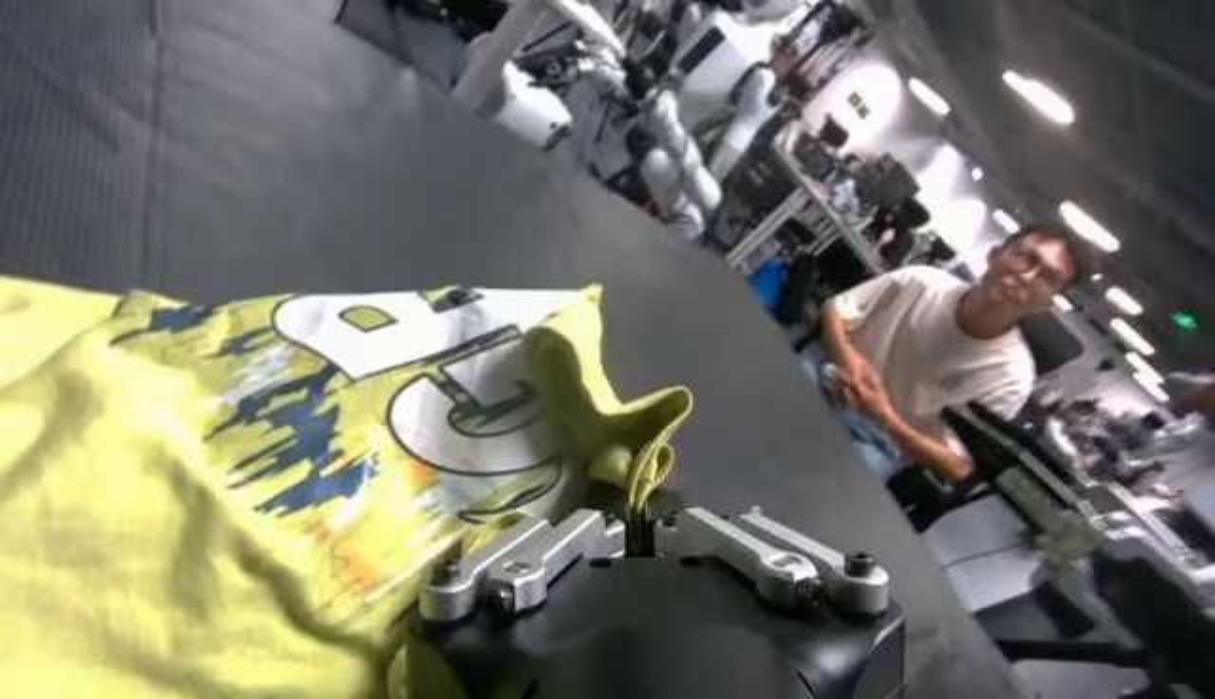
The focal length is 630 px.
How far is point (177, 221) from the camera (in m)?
0.24
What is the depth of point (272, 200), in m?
0.29
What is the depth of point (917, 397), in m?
1.56
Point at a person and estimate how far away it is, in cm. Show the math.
Location: (940, 363)
Opposite edges: (886, 274), (1034, 384)
Size in pixels = √((1034 - 886)² + (384 - 274)²) = 184 px
Real size ≈ 44.2 cm
Distance from the camera = focal length × real size / size in pixels = 630 × 44.2 / 184 = 151.3 cm
